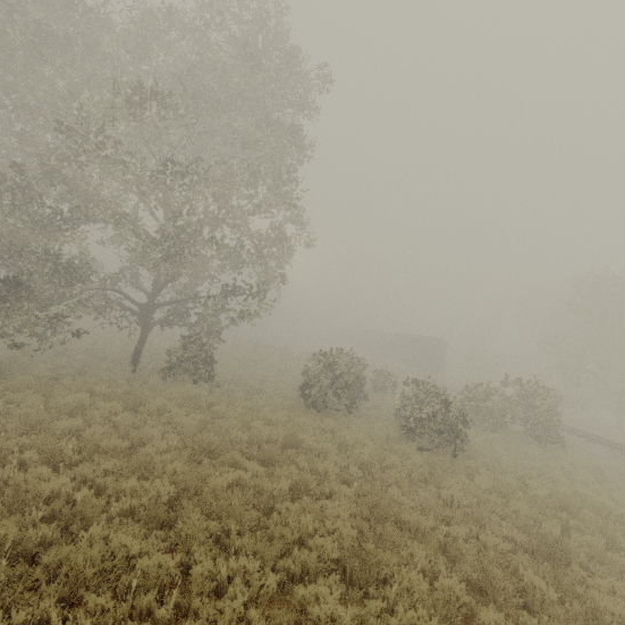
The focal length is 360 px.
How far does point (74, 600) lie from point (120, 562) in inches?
23.7

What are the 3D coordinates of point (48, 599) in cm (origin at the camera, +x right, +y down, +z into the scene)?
(-302, 326, 416)

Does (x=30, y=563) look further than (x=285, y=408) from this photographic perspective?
No

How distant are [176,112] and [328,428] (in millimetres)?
13218

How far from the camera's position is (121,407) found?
11303mm

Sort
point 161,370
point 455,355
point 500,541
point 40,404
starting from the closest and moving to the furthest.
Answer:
1. point 500,541
2. point 40,404
3. point 161,370
4. point 455,355

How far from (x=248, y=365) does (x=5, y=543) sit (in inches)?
815

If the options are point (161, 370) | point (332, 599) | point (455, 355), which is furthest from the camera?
point (455, 355)

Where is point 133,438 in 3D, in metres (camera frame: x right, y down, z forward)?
(-4.77, 3.33, 9.61)

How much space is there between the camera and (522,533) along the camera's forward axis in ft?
29.0

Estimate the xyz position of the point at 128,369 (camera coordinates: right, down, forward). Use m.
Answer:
(-8.69, 2.67, 16.97)

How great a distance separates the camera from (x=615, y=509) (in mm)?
11361

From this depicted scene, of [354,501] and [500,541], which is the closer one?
[500,541]

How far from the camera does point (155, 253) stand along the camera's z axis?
13583mm

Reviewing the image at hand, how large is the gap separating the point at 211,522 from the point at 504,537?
21.7 feet

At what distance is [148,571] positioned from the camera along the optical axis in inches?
195

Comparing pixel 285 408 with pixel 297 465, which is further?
pixel 285 408

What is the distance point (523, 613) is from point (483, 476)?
5893 millimetres

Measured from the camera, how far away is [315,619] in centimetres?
462

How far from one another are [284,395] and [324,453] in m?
7.31

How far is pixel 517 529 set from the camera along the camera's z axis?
883 cm

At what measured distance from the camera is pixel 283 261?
20396 mm

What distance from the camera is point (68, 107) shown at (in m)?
13.2
